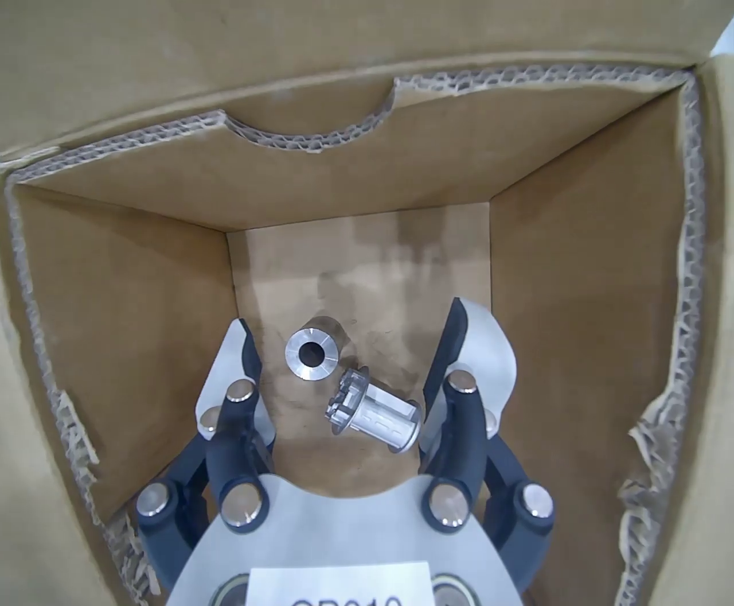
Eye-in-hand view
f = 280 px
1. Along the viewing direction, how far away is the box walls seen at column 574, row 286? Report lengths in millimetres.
123
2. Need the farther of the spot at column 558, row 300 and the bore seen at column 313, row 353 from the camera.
bore seen at column 313, row 353
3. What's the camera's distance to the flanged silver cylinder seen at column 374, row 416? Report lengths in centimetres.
20.6
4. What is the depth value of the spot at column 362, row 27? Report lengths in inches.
2.4
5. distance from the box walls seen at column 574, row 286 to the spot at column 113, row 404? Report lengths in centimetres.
22.2
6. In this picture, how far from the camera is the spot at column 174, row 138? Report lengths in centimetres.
8.4
